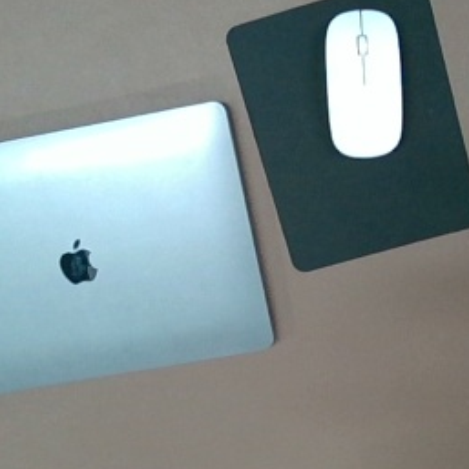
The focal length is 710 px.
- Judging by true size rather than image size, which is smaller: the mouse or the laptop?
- the mouse
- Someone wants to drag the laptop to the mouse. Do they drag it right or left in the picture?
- right
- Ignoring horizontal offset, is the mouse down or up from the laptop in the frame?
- up
